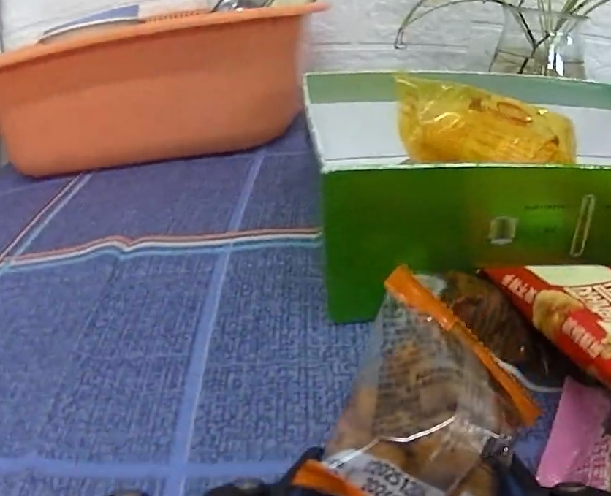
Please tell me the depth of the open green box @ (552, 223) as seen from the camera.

20.3 centimetres

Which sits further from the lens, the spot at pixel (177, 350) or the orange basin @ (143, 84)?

the orange basin @ (143, 84)

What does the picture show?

Several packaged snacks, an open box, a plastic basin and a glass vase with stems sit on a table with a striped blue cloth.

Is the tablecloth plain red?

No, the tablecloth is blue with stripes.

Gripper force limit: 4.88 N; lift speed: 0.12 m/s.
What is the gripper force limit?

The gripper force limit is 4.88 N.

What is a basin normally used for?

Holding or washing things

